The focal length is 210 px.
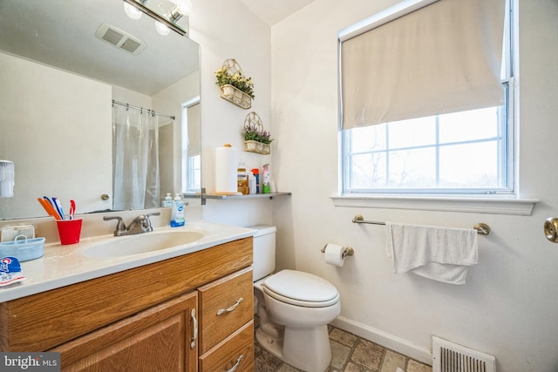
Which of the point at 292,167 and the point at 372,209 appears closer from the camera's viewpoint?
the point at 372,209

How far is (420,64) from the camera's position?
1.22m

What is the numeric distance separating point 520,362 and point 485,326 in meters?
0.18

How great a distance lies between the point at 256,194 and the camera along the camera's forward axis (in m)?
1.48

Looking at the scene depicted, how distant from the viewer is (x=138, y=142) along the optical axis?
3.50 feet

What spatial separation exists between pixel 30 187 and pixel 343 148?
5.35ft

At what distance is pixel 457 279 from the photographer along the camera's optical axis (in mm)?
1062

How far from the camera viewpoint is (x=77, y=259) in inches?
24.4

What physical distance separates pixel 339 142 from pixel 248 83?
80 cm

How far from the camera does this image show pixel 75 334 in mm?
497

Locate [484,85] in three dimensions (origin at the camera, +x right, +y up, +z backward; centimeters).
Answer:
(106, 52, -106)

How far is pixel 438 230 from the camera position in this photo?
110 cm

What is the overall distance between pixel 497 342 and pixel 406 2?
6.36ft

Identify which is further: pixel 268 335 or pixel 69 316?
pixel 268 335

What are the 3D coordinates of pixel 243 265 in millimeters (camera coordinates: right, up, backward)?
(-158, -355, -919)

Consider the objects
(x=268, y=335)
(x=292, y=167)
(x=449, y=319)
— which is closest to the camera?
(x=449, y=319)

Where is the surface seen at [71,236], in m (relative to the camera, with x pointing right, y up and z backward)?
(-0.79, -0.19, -0.78)

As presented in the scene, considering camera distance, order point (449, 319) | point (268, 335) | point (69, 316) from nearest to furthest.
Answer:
point (69, 316)
point (449, 319)
point (268, 335)

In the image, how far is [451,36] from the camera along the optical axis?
1.15 m

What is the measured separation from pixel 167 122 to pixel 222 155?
351 millimetres

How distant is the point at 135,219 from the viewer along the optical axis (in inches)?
38.2

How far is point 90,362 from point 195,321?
0.27 meters

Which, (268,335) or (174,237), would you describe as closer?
(174,237)
